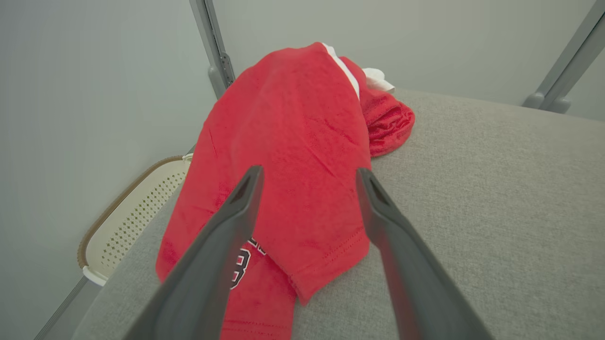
Tell me which of the point at column 66, row 276 and the point at column 234, row 133 sits nearer to the lens. -> the point at column 234, row 133
Camera distance of the point at column 75, row 41, in cm? -> 38.0 cm
How much distance separates the camera from the point at column 488, row 245, in cm? -> 18.7 cm
Based on this photo, what's the distance between the point at column 488, row 245 and the point at column 505, row 327, in cm? -> 6.0 cm
Need to know if the point at column 211, row 135 is further from the camera than the point at column 505, row 327. -> yes
What distance separates the point at column 313, row 81 from the camera, in cm? -> 22.1 cm
